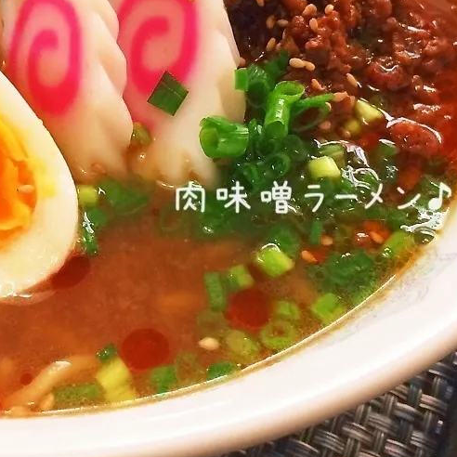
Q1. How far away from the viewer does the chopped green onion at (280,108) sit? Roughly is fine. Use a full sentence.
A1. From the lens, the chopped green onion at (280,108) is about 9in away.

